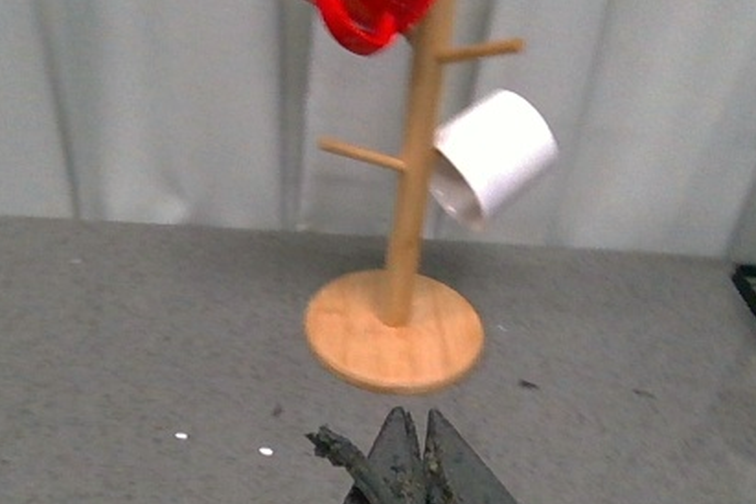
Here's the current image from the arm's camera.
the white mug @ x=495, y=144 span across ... 6cm
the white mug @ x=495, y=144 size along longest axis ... 9cm
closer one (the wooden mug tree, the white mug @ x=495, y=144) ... the white mug
